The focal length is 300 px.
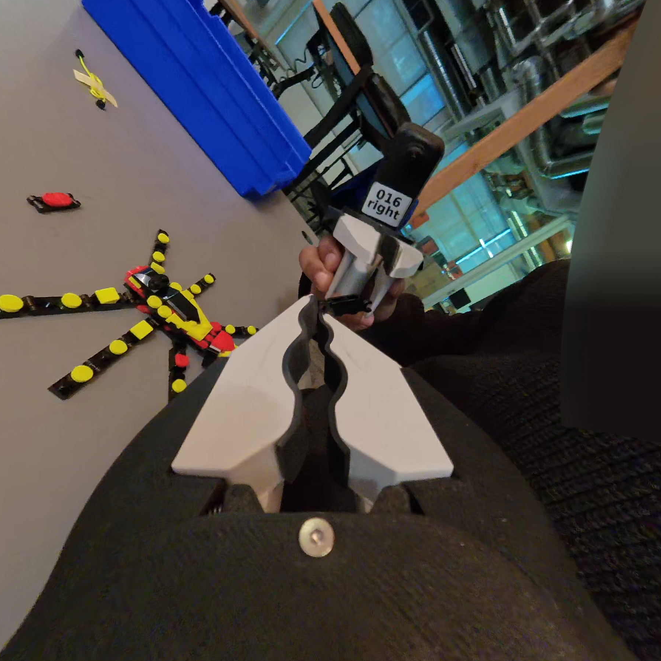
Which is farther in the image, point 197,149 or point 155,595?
point 197,149

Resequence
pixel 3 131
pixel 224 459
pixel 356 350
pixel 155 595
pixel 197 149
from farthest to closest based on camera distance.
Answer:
pixel 197 149 → pixel 3 131 → pixel 356 350 → pixel 224 459 → pixel 155 595

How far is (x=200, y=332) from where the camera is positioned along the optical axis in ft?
0.648

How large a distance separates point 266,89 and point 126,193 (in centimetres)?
42.8

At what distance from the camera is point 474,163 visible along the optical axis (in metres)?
2.541

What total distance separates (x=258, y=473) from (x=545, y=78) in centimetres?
466.8

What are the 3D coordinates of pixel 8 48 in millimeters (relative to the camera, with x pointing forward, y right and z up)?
(218, -241, 210)

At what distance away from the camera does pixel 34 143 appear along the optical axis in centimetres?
19.3

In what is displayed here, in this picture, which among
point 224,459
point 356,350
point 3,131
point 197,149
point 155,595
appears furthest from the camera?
point 197,149

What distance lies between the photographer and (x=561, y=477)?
139 millimetres

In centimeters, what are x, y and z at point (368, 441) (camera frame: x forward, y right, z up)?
(7.1, 0.9, -2.7)

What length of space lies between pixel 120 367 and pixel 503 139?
313.3 cm

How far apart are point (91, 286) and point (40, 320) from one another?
3.8 centimetres

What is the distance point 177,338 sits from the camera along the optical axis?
19.8 centimetres

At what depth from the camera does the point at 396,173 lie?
26.9 centimetres

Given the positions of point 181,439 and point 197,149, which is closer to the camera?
point 181,439

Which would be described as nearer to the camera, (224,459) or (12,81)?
(224,459)

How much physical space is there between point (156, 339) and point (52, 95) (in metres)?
0.221

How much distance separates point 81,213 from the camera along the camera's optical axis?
0.635ft

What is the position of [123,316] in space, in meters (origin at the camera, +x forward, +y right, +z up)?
(0.178, -0.127, 0.008)

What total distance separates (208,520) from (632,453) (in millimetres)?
165

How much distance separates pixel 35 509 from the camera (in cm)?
10.7

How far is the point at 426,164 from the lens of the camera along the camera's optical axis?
0.261 m
